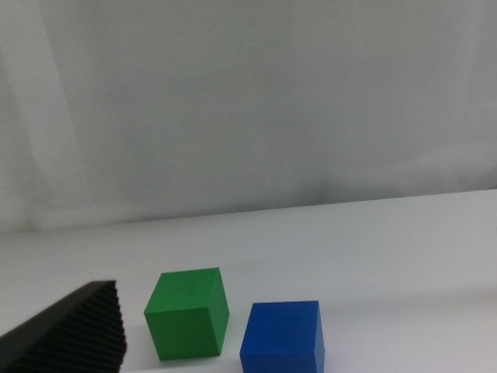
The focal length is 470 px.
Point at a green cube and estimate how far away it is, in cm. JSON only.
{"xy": [187, 312], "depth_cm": 35.6}
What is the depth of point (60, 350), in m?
0.09
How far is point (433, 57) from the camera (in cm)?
53.3
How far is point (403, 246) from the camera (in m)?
0.48
